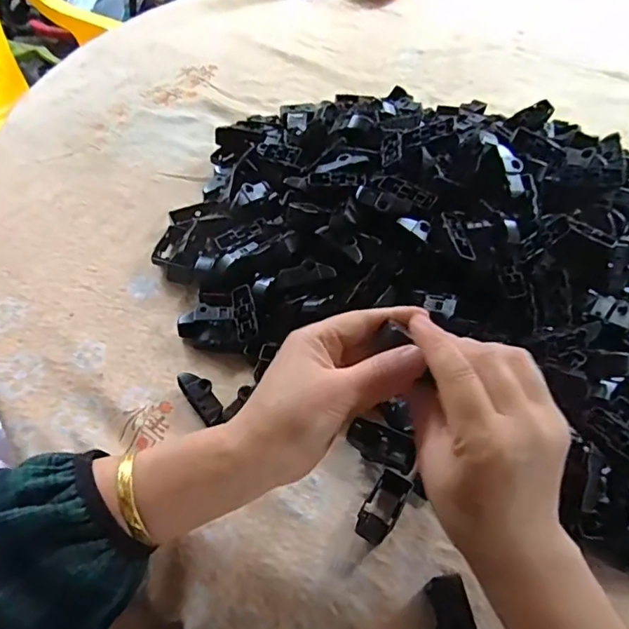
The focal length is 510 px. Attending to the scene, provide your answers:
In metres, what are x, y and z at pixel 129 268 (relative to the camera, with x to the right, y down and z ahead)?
(-0.167, -0.040, 0.455)

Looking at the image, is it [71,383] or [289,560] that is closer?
[289,560]

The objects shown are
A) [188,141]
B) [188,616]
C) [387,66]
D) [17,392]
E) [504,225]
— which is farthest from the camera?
[387,66]

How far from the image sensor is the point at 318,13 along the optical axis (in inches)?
33.41

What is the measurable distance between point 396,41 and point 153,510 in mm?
791

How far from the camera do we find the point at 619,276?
17.43 inches

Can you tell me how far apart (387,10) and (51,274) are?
73.2 cm

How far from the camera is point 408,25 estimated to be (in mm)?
864

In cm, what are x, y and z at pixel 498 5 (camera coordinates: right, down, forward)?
(31.2, -52.8, 95.3)

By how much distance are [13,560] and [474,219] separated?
0.375 m

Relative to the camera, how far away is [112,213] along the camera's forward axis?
0.505 m

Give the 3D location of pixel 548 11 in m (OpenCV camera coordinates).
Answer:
(0.392, -0.508, 0.942)

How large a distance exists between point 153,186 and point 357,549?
41.1cm

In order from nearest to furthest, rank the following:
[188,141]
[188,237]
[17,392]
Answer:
1. [17,392]
2. [188,237]
3. [188,141]

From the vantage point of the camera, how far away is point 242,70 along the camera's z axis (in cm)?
73.0

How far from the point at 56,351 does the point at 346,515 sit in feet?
0.833

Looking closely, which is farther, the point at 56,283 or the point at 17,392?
the point at 56,283

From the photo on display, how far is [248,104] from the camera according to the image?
0.666m

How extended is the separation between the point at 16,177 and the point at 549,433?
0.556m

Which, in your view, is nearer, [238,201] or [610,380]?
[610,380]

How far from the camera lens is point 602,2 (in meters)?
0.982

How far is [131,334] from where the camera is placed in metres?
0.412

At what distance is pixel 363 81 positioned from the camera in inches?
28.47
